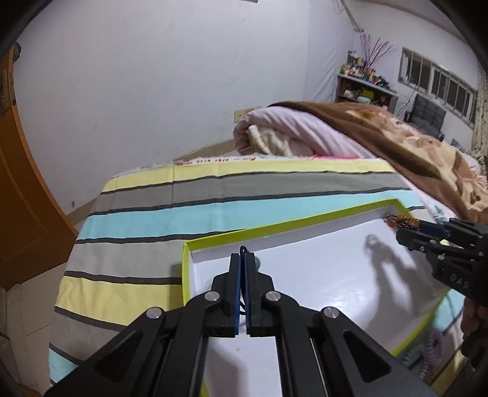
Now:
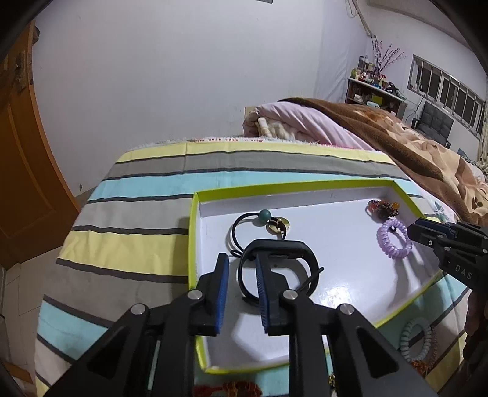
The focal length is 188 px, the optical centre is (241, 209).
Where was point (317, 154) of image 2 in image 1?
[314, 171]
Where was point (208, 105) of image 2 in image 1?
[197, 112]
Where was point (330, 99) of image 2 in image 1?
[320, 97]
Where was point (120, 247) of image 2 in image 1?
[115, 297]
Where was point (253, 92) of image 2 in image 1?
[242, 95]
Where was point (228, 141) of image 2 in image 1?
[218, 163]
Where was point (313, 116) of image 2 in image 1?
[307, 122]
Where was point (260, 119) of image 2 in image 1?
[251, 127]
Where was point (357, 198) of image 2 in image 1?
[359, 223]
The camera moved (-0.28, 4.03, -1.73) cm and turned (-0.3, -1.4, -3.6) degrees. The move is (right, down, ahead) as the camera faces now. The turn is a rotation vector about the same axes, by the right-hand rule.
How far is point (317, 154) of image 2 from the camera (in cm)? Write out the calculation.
Same point in image 1: (314, 171)
Lens distortion: too large to triangulate
Depth ~ 30.0 cm
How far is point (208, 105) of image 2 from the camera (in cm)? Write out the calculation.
Same point in image 1: (197, 112)
Lens distortion: too large to triangulate
Depth ~ 105.3 cm
